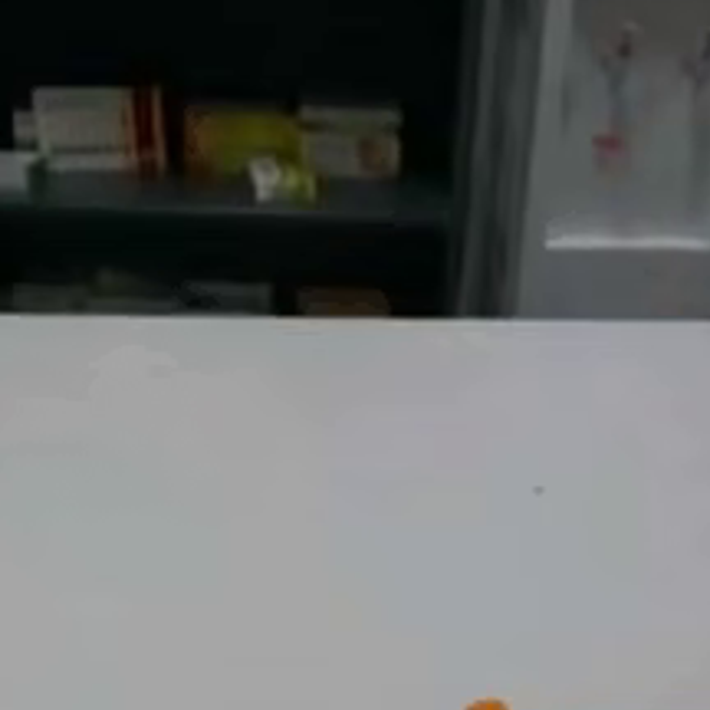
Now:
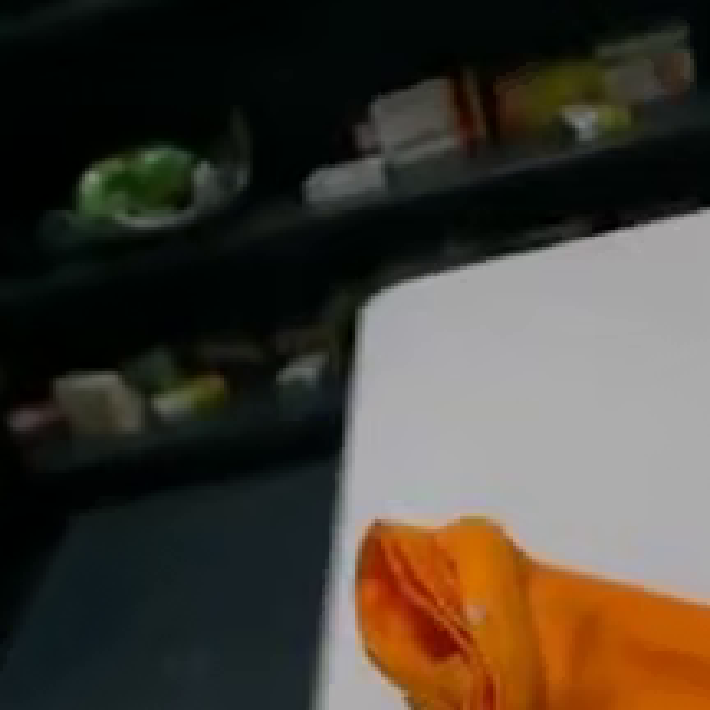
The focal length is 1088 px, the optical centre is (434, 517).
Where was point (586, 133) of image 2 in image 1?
[265, 191]
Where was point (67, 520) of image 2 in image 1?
out of view
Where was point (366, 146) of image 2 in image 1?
[21, 138]
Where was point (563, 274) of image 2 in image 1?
out of view
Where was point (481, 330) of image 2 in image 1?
out of view
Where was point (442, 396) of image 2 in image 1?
out of view
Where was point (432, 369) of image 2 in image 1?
out of view
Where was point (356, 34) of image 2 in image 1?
[37, 11]
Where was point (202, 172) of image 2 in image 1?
out of view
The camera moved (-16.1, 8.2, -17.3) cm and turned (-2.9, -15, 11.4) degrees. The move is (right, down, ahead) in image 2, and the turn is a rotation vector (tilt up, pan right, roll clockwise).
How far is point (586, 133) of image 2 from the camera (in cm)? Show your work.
Match in image 1: (265, 191)
Lens distortion: small
Corrected for the turn = (265, 191) rotated by (2.9, 15, -11.4) degrees = (483, 147)
Disparity in x = 483 - 586 = -103 px
Pixels from centre = 483 - 434 = 49 px
Depth = (focal length * move right - pixels from centre * move ahead) / disparity = (1088 * (-16.1) - 49 * (-17.3)) / (-103) = (-17516.8 - (-847.7)) / (-103) = -16669.1 / (-103) = 161.8 cm
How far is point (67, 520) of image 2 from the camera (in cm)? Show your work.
Match in image 1: out of view, so can't triangulate
Depth ≈ 208.9 cm
